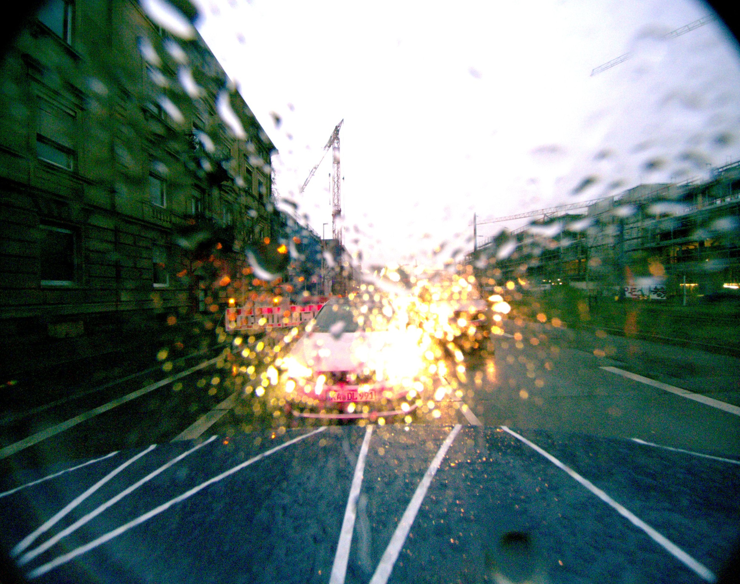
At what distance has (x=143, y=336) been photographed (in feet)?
30.8

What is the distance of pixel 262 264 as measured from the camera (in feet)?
72.4

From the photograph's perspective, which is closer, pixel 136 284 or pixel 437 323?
pixel 437 323

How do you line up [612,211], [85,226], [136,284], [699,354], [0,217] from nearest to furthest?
[699,354]
[0,217]
[85,226]
[136,284]
[612,211]

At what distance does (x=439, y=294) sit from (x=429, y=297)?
1240 mm

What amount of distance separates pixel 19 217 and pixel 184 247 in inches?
233

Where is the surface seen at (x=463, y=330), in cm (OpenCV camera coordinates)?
(263, 102, 742)

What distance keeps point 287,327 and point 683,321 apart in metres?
18.5

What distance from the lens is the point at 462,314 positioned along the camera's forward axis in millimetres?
7499

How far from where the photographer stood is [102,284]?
9081 millimetres

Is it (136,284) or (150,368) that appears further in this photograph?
(136,284)

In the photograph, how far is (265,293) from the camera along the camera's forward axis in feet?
73.8

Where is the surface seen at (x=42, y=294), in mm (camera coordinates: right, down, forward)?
(-9405, 3, 7422)

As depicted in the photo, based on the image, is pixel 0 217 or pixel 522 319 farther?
pixel 522 319

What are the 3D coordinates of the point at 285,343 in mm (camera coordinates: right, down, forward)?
(-3649, 2047, 11006)

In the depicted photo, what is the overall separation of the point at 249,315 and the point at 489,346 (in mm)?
8868

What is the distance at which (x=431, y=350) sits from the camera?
7.13m

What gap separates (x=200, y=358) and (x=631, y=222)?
6652 cm

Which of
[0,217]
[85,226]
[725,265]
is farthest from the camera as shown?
[725,265]

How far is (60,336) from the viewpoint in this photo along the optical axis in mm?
7799

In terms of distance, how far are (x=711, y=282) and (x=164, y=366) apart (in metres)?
57.2

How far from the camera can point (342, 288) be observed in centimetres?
3594

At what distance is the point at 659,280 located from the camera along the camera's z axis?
44985mm
